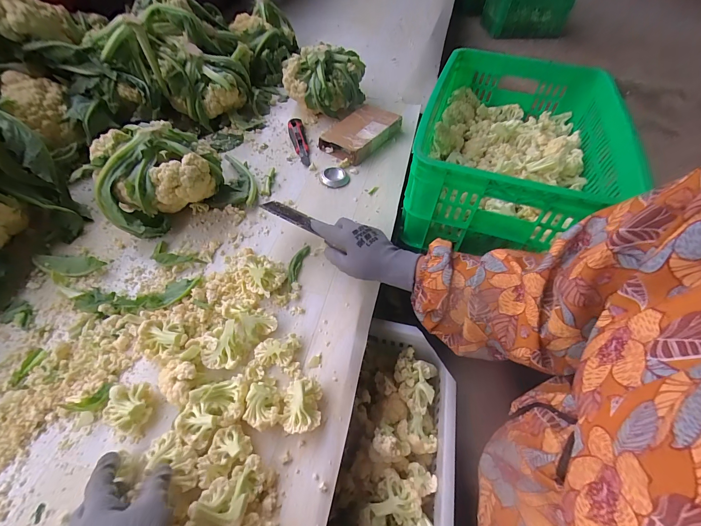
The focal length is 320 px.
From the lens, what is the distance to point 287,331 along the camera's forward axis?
1.567 ft

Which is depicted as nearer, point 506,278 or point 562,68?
point 506,278

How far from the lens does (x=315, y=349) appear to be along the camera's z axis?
461mm

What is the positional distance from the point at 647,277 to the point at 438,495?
1.212 ft

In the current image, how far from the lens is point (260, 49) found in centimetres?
113.4

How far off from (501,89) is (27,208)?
3.760 ft

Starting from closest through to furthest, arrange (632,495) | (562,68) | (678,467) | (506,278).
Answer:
(678,467)
(632,495)
(506,278)
(562,68)

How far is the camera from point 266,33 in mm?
1138

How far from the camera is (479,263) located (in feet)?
1.349

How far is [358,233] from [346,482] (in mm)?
367

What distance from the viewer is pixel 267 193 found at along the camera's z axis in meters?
0.653

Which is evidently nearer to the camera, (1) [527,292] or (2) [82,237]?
(1) [527,292]

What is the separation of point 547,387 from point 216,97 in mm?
893

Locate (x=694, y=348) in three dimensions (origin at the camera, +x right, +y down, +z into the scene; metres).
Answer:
(0.192, 0.047, 0.176)

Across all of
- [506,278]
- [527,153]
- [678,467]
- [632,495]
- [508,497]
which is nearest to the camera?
[678,467]

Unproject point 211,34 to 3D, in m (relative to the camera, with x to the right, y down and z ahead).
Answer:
(-0.397, -0.651, 0.900)

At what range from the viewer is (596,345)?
0.813ft

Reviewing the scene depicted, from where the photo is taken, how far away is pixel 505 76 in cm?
90.5

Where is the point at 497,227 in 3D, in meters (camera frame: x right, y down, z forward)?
(0.261, -0.063, 0.558)

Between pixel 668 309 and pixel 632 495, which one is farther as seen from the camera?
pixel 668 309

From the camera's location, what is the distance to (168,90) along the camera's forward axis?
0.755 meters

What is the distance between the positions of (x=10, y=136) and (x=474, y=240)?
32.79 inches

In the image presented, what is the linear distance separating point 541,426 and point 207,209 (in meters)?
0.623
